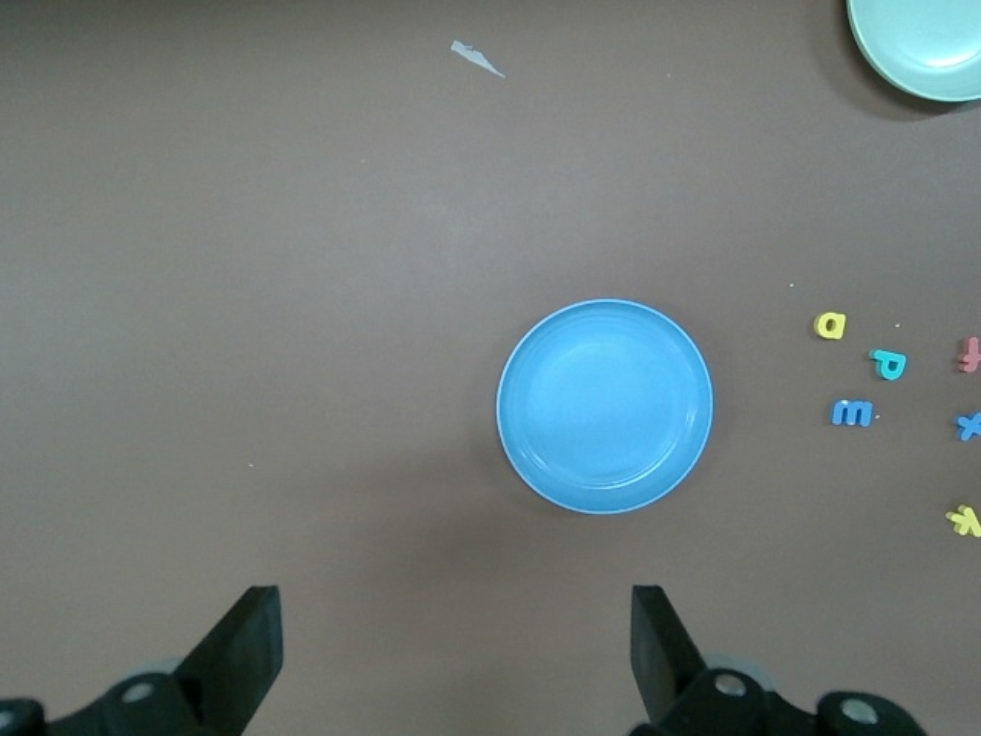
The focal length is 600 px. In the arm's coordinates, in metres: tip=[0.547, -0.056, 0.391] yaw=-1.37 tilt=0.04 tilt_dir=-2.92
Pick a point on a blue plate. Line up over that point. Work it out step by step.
Blue plate: pixel (604, 391)
Spot straight below the gripper: (484, 387)
Error right in the image: about 0.112 m
Error up in the image: about -0.005 m
Image right, in the arm's axes = (cos(yaw), sin(yaw)) = (cos(-1.37), sin(-1.37)) = (0.199, -0.980)
Image up, in the arm's axes = (-sin(yaw), cos(yaw)) = (0.980, 0.199)
Move = error right * image right + error up * image up = 0.112 * (0.199, -0.980) + (-0.005) * (0.980, 0.199) = (0.017, -0.111) m
Goal = tip + move = (0.547, -0.056) + (0.017, -0.111) = (0.564, -0.167) m
Length of the move = sqrt(0.017^2 + (-0.111)^2) = 0.112 m
Lined up before moving (within 0.02 m)? 0.112 >= 0.02, so no
